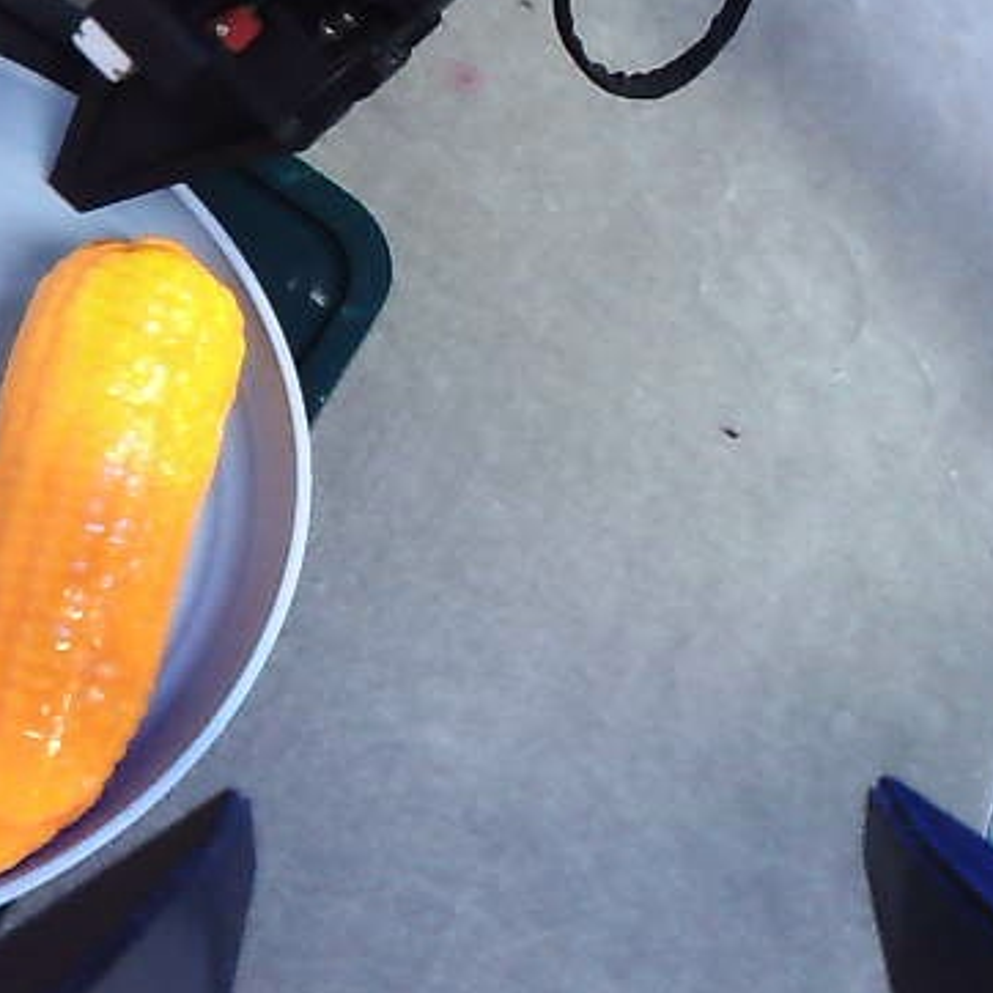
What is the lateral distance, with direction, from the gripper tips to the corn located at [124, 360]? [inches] About 3.6 in to the left.
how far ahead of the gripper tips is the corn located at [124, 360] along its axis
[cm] Approximately 14.9 cm.
